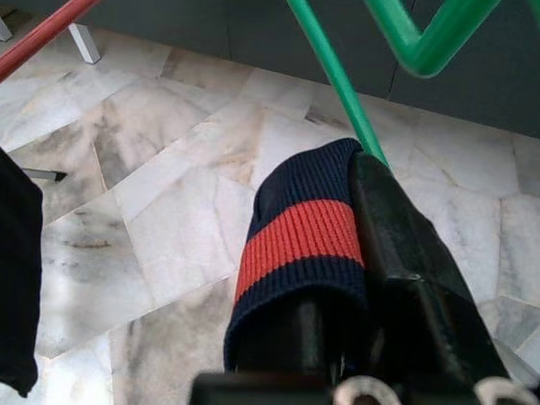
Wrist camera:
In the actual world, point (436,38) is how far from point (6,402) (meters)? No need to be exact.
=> 0.89 meters
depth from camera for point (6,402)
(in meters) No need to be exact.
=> 0.70 meters
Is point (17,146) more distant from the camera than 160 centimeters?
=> no
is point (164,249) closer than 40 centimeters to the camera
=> no
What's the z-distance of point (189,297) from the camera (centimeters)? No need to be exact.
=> 81 centimeters
